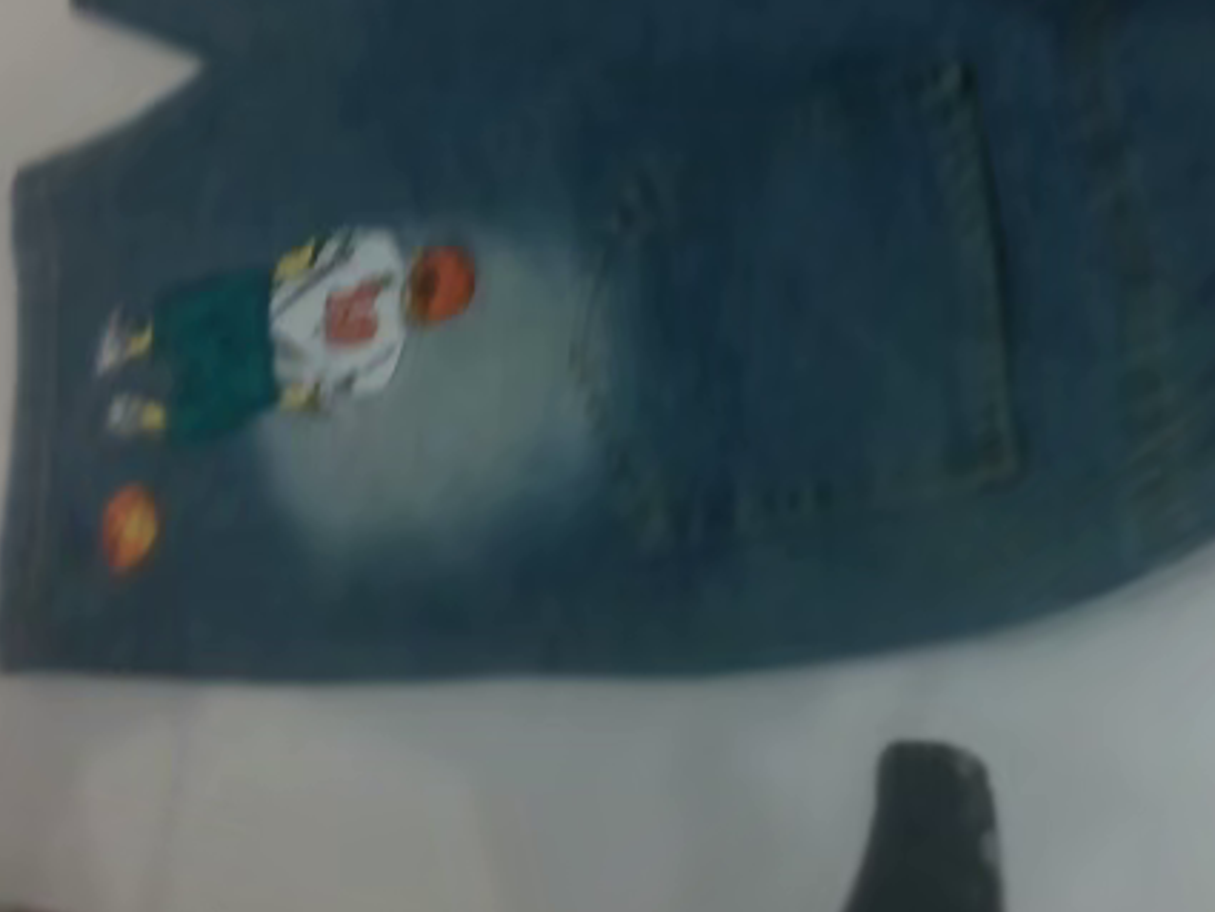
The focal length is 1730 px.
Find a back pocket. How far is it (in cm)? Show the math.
Location: (790, 341)
Edges: (765, 93), (806, 517)
Apparent span = √((806 − 765)² + (517 − 93)²) = 426 px
Physical span ≈ 11.8 cm
Depth = focal length × physical span ÷ apparent span = 1730 × 11.8 ÷ 426 = 47.9 cm
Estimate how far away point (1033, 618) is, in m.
0.411
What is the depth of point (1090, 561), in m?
0.401
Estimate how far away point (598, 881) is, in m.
0.460
